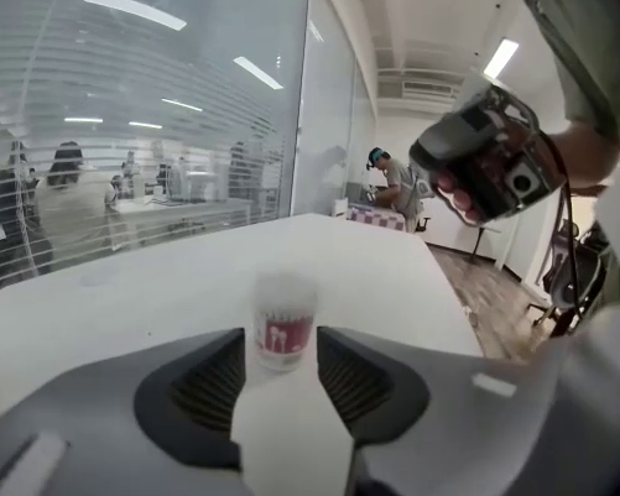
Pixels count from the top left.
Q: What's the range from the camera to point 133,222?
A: Close to 28.5 centimeters.
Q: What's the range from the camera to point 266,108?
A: Close to 56.4 centimeters.
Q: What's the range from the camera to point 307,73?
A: Close to 71.1 centimeters.
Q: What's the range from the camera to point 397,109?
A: Close to 323.9 centimeters.
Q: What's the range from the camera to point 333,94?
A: Close to 106.4 centimeters.
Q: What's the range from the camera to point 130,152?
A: Close to 24.5 centimeters.
